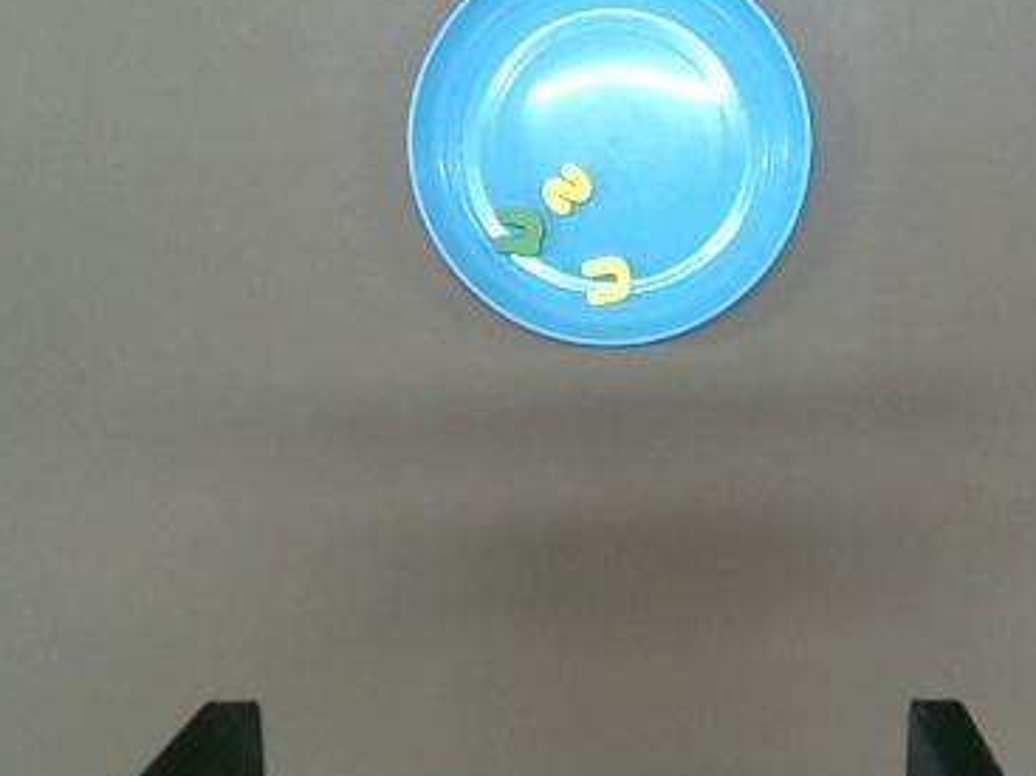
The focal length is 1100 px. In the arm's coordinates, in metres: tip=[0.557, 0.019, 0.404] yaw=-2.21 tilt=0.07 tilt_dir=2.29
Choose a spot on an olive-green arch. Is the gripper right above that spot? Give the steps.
Olive-green arch: pixel (518, 229)
Spot straight below the gripper: (649, 311)
Offset right in the image ≈ -0.066 m
Offset up in the image ≈ 0.042 m
Image right, in the arm's axes = (cos(yaw), sin(yaw)) = (cos(-2.21), sin(-2.21)) = (-0.597, -0.803)
Image up, in the arm's axes = (-sin(yaw), cos(yaw)) = (0.803, -0.597)
Move = offset right · image right + offset up · image up = -0.066 · (-0.597, -0.803) + 0.042 · (0.803, -0.597) = (0.073, 0.028) m
New position = tip + move = (0.557, 0.019) + (0.073, 0.028) = (0.630, 0.047) m
Distance to move = √(0.073² + 0.028²) = 0.078 m
Lined up (within 0.02 m)? 0.078 ≥ 0.02, so no
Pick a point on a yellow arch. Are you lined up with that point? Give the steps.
Yellow arch: pixel (608, 280)
Spot straight below the gripper: (649, 311)
Offset right in the image ≈ -0.021 m
Offset up in the image ≈ 0.014 m
Image right, in the arm's axes = (cos(yaw), sin(yaw)) = (cos(-2.21), sin(-2.21)) = (-0.597, -0.803)
Image up, in the arm's axes = (-sin(yaw), cos(yaw)) = (0.803, -0.597)
Move = offset right · image right + offset up · image up = -0.021 · (-0.597, -0.803) + 0.014 · (0.803, -0.597) = (0.024, 0.009) m
New position = tip + move = (0.557, 0.019) + (0.024, 0.009) = (0.581, 0.028) m
Distance to move = √(0.024² + 0.009²) = 0.026 m
Lined up (within 0.02 m)? 0.026 ≥ 0.02, so no
